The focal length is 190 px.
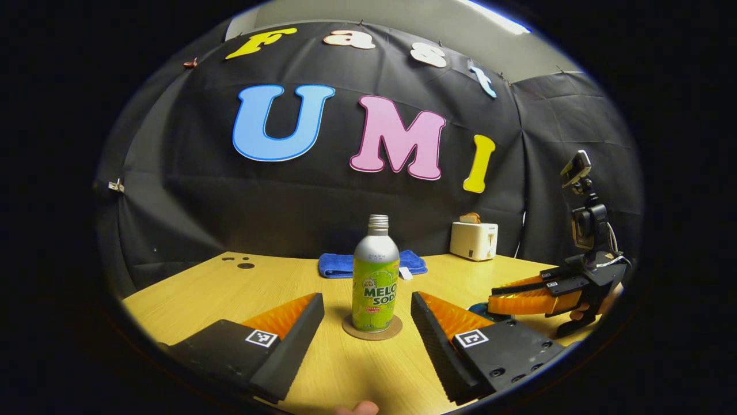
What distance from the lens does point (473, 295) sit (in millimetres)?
326

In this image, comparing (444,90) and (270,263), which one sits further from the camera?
(444,90)

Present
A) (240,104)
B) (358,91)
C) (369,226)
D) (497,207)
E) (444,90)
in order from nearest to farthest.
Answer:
(369,226)
(240,104)
(358,91)
(444,90)
(497,207)

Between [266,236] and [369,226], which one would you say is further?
[266,236]

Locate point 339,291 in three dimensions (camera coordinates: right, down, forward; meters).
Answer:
(-0.068, 0.189, 0.349)

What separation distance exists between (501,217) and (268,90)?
118.0cm

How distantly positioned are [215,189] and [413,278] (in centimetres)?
65.0

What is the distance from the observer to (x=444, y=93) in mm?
602

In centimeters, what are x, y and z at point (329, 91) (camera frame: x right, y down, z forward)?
(-13.3, -41.6, 45.3)

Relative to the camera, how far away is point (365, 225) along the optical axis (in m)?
0.615

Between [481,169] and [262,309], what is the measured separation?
3.142ft

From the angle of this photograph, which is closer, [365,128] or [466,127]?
[365,128]

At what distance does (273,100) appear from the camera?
1.315 feet

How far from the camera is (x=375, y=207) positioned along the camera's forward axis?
1.995 feet

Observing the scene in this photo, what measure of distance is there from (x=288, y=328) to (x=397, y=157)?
58.9 centimetres

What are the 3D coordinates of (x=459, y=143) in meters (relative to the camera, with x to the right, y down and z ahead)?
(0.361, -0.317, 0.672)

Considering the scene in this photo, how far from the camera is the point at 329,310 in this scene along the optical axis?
262 millimetres

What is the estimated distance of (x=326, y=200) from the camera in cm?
54.6

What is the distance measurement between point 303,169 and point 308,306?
46.6cm

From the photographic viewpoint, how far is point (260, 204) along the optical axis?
0.481 meters

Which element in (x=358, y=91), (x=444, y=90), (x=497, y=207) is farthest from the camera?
(x=497, y=207)

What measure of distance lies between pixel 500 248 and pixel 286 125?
1.149 metres

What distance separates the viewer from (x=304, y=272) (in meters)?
0.442
